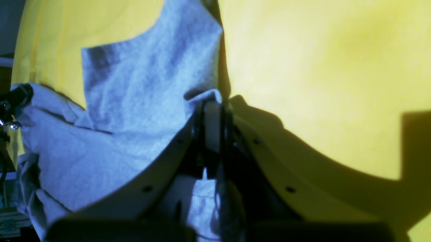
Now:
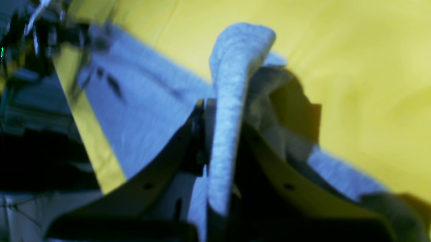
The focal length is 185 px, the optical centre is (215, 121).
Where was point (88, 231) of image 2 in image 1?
on the gripper
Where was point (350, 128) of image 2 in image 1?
hidden
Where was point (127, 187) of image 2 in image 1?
on the gripper
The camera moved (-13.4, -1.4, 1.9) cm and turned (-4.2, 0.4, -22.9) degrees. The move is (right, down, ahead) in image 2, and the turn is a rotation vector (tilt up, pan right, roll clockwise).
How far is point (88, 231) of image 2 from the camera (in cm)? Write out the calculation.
Same point in image 1: it moves with the camera, so can't triangulate
Estimated depth: about 3.7 cm
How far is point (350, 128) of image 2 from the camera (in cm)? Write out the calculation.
Same point in image 1: hidden, so can't triangulate
Estimated depth: about 14.2 cm
